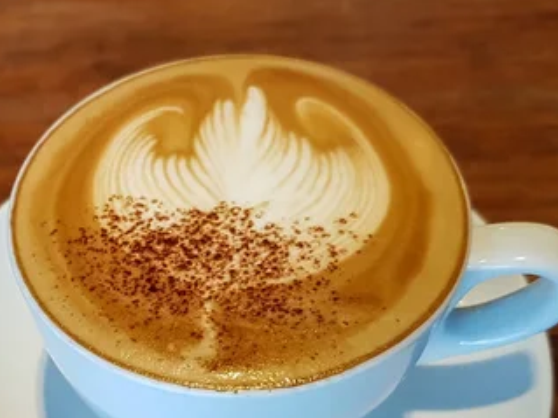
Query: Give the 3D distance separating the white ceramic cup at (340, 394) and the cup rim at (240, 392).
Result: 2.3 centimeters.
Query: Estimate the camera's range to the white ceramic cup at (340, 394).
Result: 30.8 centimeters.
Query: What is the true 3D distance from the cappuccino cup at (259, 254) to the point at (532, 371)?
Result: 8.4 centimeters.
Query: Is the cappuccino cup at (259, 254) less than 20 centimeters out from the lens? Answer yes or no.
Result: No.
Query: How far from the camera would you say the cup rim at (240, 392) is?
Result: 30.1 centimeters.
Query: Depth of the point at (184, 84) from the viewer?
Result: 36.4 centimeters.
